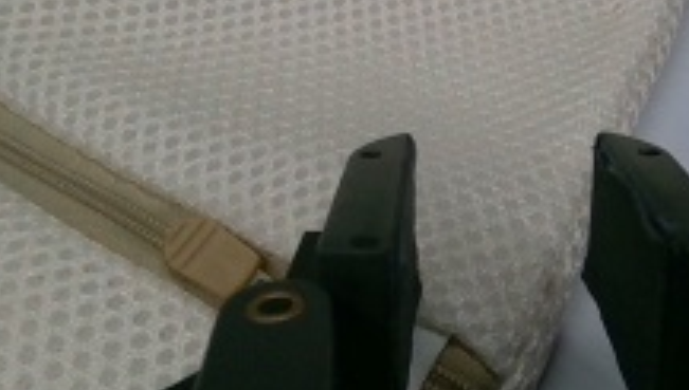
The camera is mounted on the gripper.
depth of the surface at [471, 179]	0.13 m
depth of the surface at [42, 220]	0.14 m
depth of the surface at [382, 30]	0.17 m
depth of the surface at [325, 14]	0.18 m
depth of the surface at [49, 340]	0.12 m
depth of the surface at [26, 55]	0.17 m
